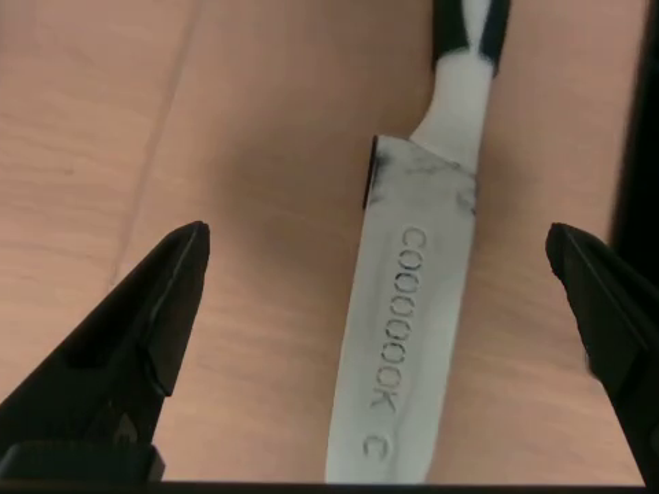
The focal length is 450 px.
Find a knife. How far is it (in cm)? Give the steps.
Pixel: (415, 246)
Edges: (363, 232), (470, 249)
Apparent size = √((470 - 363)² + (249 - 232)²) = 108 px
True size ≈ 3.9 cm
Depth = focal length × true size / apparent size = 450 × 3.9 / 108 = 16.2 cm
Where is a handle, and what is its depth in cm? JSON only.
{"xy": [470, 21], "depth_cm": 17.4}
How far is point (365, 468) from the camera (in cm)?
15.3
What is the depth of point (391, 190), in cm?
16.4
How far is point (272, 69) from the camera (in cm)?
18.0
